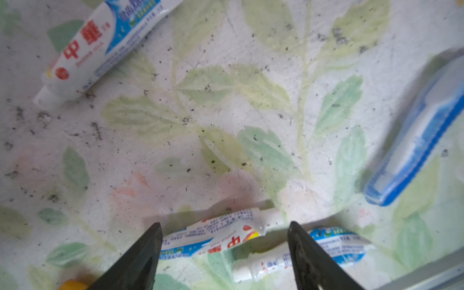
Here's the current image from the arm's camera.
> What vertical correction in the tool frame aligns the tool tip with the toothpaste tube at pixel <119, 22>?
103mm up
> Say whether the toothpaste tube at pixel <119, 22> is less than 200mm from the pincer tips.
yes
